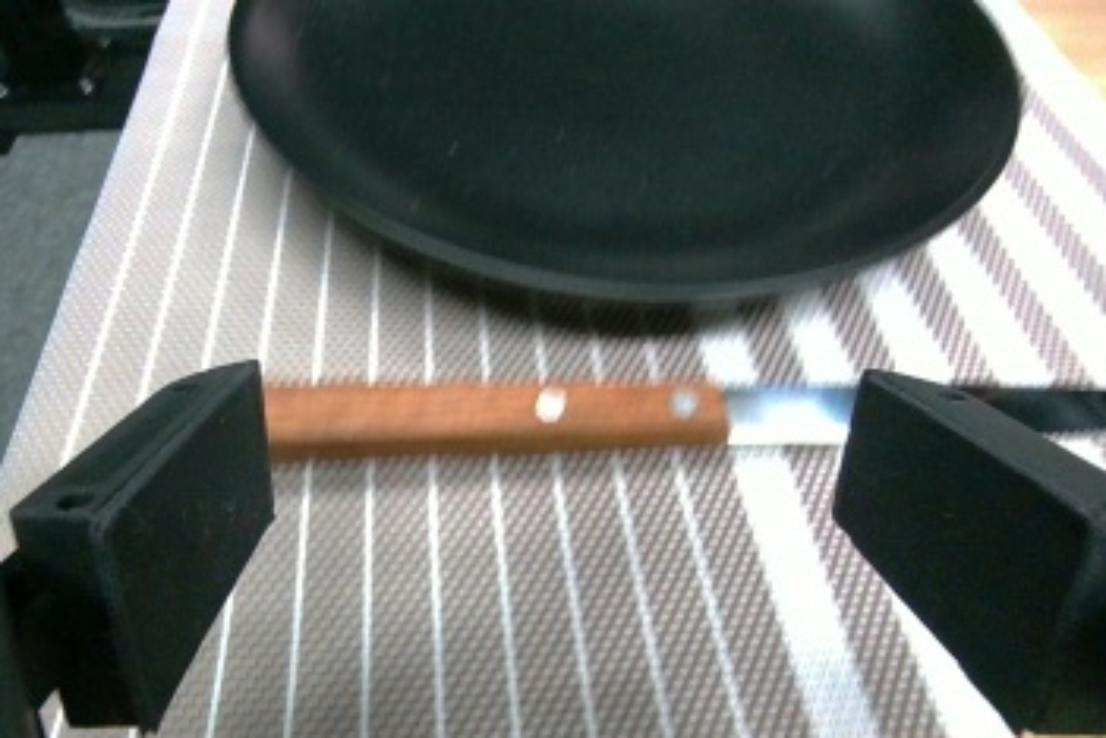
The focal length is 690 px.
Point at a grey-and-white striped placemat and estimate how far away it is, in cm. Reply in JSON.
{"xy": [530, 616], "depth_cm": 12.6}
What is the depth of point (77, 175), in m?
1.098
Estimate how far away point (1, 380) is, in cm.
88.6
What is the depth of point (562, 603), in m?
0.127
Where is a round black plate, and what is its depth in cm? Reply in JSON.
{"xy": [644, 127], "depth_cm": 19.5}
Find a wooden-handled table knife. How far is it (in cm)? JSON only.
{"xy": [518, 417], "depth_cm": 13.6}
